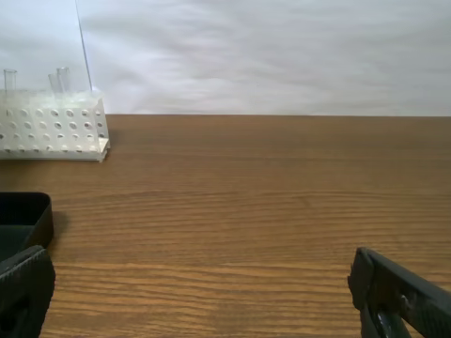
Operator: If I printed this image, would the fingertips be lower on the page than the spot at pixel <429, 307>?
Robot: No.
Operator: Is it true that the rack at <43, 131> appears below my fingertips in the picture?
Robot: No.
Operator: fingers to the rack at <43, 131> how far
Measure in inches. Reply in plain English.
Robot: Around 16.9 in to the rack at <43, 131>.
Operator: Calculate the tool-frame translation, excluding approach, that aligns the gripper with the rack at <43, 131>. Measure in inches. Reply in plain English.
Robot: Move the gripper 9.4 in left and 3.5 in down.
